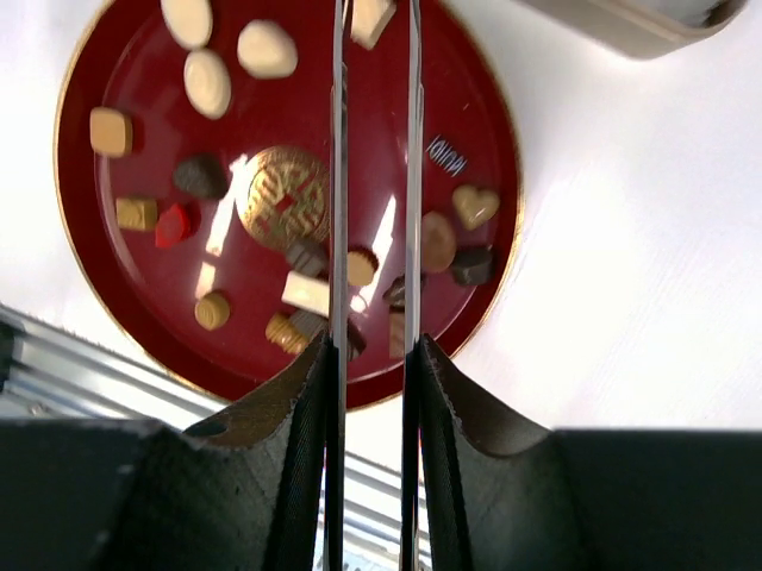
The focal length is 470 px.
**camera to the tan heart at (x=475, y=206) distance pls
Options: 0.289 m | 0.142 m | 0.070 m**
0.289 m

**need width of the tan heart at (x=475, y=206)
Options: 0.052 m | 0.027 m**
0.027 m

